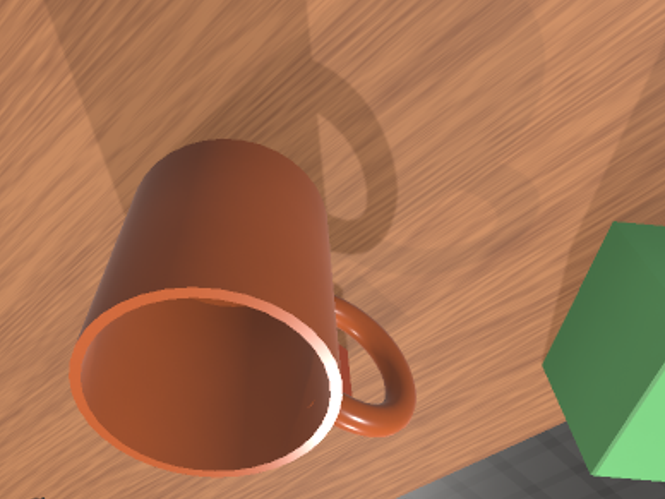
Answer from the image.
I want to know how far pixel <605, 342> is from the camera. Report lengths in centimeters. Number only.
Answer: 22.6
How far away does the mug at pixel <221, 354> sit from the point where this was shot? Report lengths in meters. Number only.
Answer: 0.217
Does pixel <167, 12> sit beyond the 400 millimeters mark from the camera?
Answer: No.
